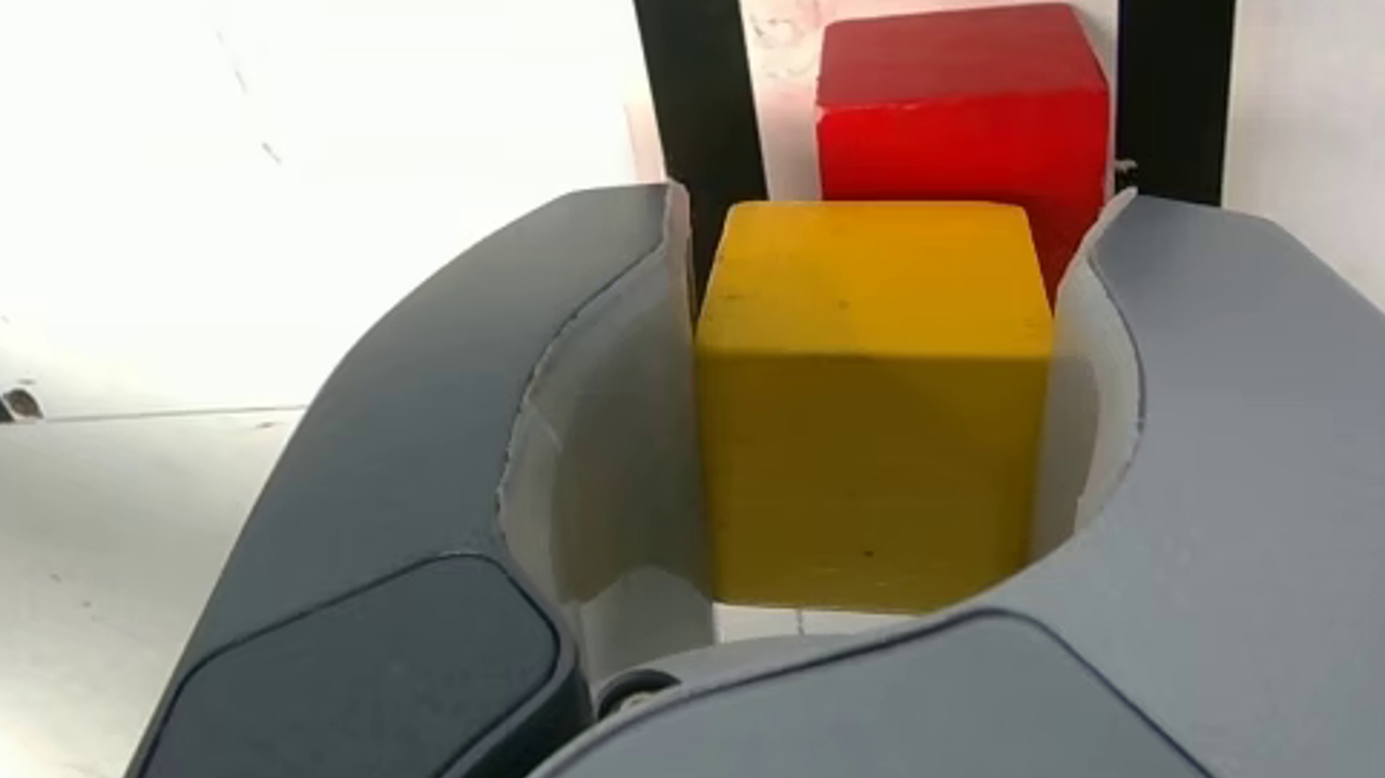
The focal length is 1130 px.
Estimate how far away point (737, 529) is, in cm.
13.2
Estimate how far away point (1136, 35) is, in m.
0.18
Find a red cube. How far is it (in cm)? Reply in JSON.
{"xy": [964, 122], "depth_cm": 15.4}
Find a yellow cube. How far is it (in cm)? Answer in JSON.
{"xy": [874, 397], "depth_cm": 12.3}
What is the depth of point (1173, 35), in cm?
18.3
